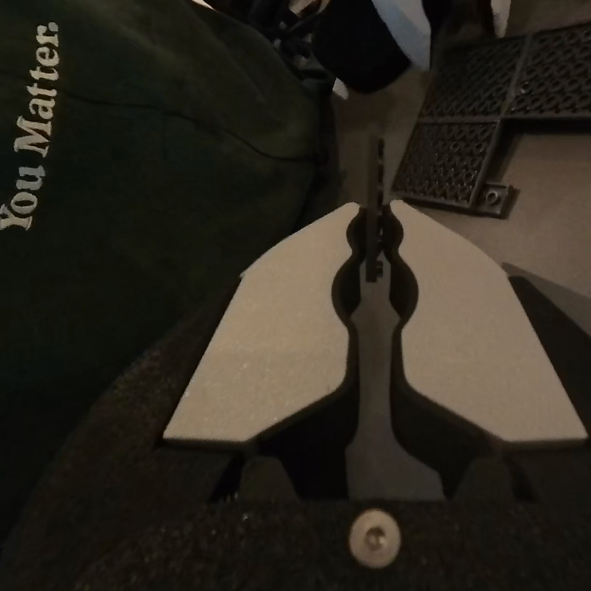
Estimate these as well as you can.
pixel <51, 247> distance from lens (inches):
10.0
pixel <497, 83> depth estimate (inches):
7.8
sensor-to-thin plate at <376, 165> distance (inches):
5.1
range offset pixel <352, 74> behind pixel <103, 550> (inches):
10.2
